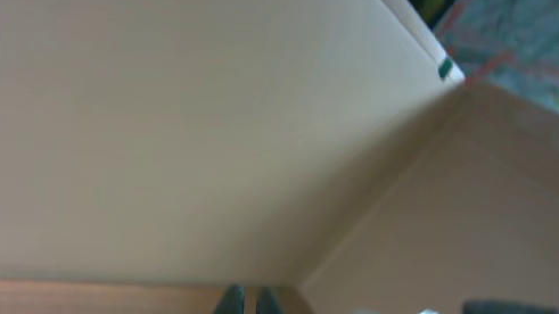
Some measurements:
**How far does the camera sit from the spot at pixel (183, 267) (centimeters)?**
82.8 cm.

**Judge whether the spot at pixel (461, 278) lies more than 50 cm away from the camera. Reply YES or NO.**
YES.

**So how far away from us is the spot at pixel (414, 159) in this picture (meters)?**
1.013 m.

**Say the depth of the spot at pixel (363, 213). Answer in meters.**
1.057 m.

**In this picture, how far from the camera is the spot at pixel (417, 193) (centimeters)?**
98.2 cm.

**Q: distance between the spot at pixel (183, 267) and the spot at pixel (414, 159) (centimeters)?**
65.8 cm.

